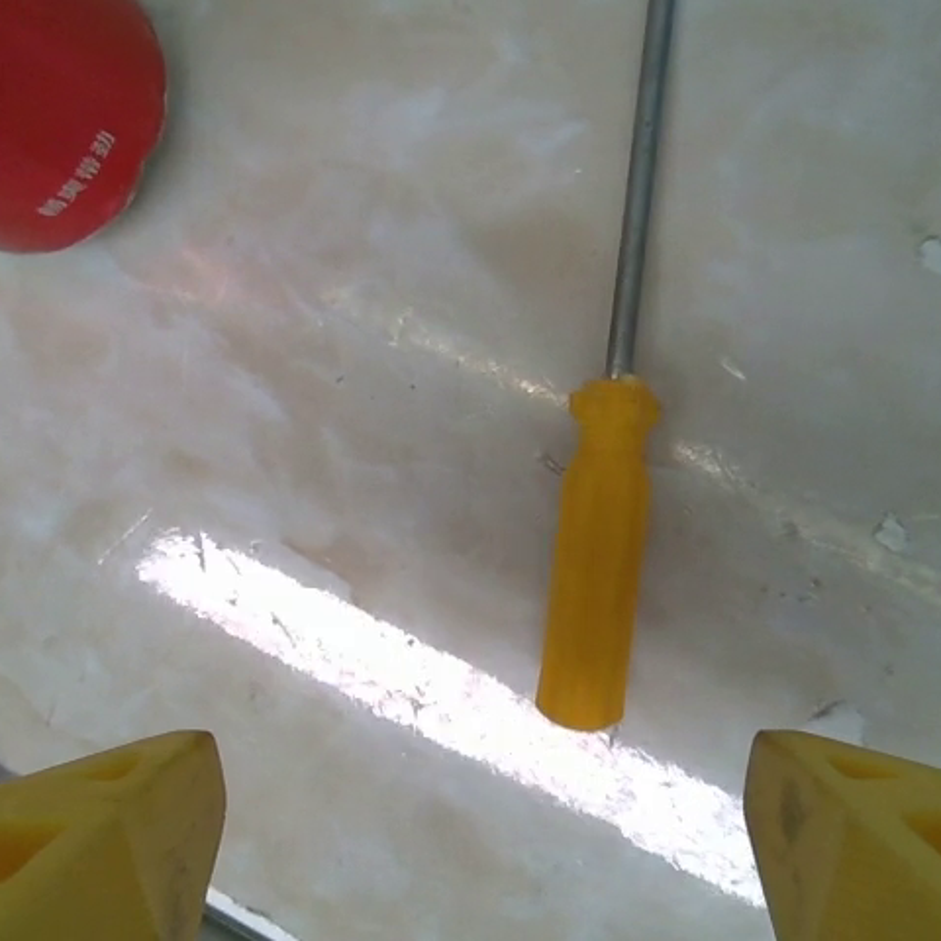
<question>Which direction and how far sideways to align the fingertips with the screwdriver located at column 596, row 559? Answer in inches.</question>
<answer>0.9 to the right</answer>
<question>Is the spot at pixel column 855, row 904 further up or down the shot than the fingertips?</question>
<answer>down</answer>
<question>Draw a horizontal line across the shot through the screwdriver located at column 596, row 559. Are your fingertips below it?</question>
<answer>yes</answer>
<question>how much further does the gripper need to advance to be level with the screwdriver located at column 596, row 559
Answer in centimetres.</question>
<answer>5.7</answer>
